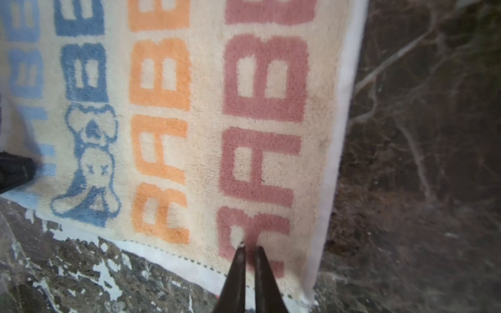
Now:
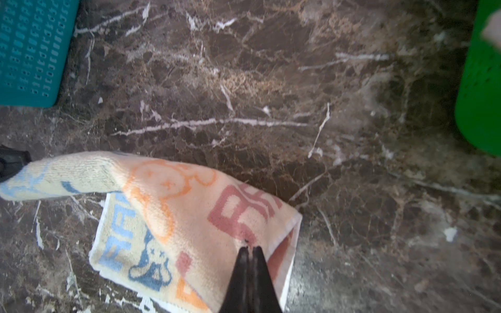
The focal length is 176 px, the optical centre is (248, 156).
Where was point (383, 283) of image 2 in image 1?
out of view
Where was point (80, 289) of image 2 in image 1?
[28, 259]
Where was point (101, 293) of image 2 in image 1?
[52, 264]
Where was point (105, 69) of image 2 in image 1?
out of view
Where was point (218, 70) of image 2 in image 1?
out of view
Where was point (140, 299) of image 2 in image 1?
[97, 273]
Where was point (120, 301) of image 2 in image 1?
[75, 274]
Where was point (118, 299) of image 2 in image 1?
[73, 271]
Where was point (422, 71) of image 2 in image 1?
out of view
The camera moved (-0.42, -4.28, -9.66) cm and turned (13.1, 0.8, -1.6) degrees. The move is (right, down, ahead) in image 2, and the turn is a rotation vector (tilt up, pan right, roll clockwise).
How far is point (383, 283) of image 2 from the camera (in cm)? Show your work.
In image 1: out of view, so can't triangulate
Estimated depth ≈ 15.9 cm
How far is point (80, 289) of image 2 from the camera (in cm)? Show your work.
In image 1: (28, 259)
Lens distortion: small, but non-square pixels can throw off triangulation
Estimated depth ≈ 26.4 cm
